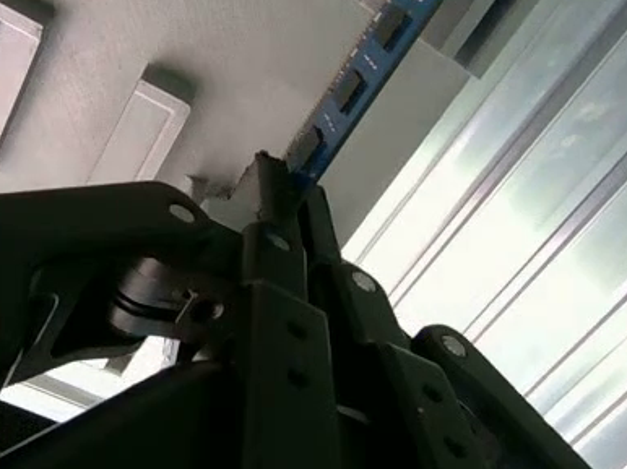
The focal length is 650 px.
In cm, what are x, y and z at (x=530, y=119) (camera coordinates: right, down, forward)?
(7.2, -3.9, 22.6)

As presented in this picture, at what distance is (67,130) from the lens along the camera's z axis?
7.84 inches

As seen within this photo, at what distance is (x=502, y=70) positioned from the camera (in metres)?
0.22

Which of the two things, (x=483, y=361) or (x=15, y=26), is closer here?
(x=483, y=361)

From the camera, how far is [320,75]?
202 millimetres

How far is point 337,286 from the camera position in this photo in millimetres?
126

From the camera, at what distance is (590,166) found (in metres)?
0.24

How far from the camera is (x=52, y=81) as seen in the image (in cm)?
19.1

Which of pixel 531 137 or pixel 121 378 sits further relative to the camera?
pixel 121 378

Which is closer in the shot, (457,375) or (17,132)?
(457,375)

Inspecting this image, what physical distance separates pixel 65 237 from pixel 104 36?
11.5 cm

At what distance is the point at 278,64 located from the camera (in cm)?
19.9

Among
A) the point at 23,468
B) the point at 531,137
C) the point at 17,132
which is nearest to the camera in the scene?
the point at 23,468

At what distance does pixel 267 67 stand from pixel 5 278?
0.14 metres

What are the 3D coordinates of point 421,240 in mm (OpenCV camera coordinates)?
(39, 3, 244)

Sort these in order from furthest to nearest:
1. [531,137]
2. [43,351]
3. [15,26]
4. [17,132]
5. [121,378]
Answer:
[121,378] > [531,137] > [17,132] > [15,26] > [43,351]

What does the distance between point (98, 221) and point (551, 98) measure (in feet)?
0.56

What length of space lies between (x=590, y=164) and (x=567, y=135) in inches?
0.60

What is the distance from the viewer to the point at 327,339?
9.8 centimetres

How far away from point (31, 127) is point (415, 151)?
0.12 metres

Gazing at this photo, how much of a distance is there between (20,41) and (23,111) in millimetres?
26

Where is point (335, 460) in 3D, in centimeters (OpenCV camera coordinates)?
(0.2, 2.7, 7.6)

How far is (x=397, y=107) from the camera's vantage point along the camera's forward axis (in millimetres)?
211
